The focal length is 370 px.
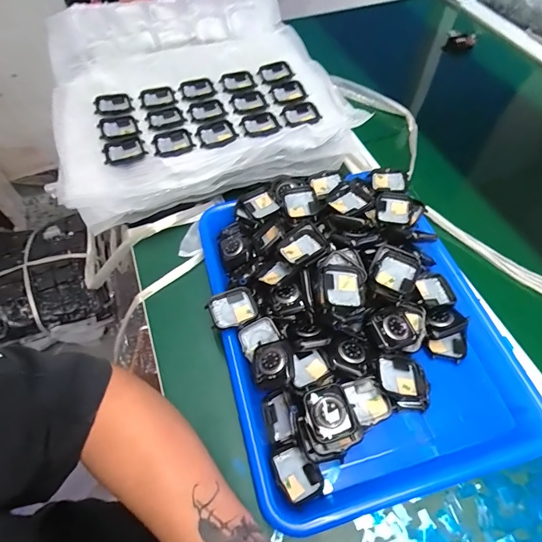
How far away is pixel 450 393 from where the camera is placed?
340 millimetres

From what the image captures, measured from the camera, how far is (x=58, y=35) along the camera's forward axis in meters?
0.682

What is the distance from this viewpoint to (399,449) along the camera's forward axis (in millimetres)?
319

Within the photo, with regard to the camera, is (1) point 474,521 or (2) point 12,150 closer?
(1) point 474,521

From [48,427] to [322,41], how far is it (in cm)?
97.9

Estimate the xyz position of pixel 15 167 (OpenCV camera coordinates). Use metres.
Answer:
(-0.988, -0.401, 1.433)

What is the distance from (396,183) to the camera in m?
0.451

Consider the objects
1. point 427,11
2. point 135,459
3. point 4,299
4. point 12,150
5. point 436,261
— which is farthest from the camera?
point 12,150

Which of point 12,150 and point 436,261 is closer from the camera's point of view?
point 436,261

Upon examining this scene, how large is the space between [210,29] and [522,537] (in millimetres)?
722

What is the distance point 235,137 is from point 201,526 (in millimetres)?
387

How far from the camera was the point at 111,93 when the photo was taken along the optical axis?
1.629 ft

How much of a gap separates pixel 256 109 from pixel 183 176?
14.6 cm

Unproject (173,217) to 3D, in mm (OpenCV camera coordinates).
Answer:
(-116, -64, 440)

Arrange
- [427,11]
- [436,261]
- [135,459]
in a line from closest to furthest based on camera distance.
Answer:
[135,459], [436,261], [427,11]

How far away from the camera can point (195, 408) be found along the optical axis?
1.202ft

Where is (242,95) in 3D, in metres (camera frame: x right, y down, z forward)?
(-0.039, -0.239, 0.505)

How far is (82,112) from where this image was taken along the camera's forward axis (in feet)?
1.591

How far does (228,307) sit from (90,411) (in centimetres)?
14.5

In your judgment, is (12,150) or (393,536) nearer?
(393,536)

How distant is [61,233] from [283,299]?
38.51 inches

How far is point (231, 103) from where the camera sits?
0.495 meters

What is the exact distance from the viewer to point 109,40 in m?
0.600
